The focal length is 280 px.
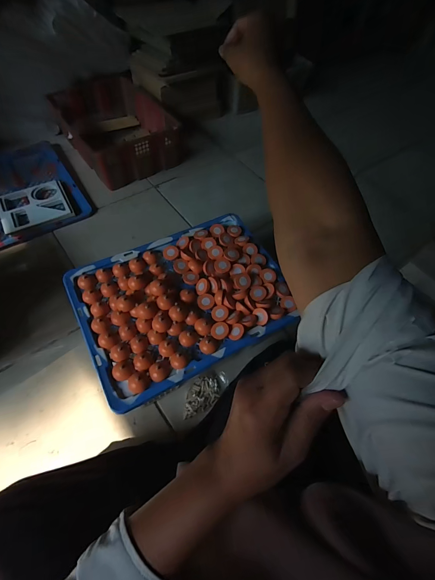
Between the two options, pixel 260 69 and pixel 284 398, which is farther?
pixel 260 69

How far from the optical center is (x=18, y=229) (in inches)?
36.69

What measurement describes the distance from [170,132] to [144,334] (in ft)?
2.687

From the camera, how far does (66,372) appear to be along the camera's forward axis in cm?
71.5

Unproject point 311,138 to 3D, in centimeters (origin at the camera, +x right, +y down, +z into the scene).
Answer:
(9.5, -15.2, 28.5)

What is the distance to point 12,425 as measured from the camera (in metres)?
0.648

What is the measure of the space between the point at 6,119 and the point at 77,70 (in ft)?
1.144

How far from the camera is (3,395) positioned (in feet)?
2.215

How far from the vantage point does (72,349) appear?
0.742 metres

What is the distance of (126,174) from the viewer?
1064 mm

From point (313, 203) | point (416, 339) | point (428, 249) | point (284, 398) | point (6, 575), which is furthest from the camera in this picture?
point (428, 249)

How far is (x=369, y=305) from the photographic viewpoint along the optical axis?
0.187 meters

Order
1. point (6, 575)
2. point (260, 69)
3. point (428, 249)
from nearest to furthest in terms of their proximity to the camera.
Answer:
point (260, 69), point (6, 575), point (428, 249)

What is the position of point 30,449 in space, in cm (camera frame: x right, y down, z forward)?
(-41.2, 35.2, 62.6)

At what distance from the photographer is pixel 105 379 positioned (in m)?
0.549

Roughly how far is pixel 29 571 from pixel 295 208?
600 mm

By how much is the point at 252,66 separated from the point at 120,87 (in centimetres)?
123.8

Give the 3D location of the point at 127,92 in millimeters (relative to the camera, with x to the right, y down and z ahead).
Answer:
(-416, -911, 1311)

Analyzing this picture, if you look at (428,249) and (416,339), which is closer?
(416,339)

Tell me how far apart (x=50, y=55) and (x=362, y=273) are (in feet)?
4.932

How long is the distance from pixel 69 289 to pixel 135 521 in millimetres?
520

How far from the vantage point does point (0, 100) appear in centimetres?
109.6

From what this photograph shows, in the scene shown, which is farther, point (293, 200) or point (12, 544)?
point (12, 544)
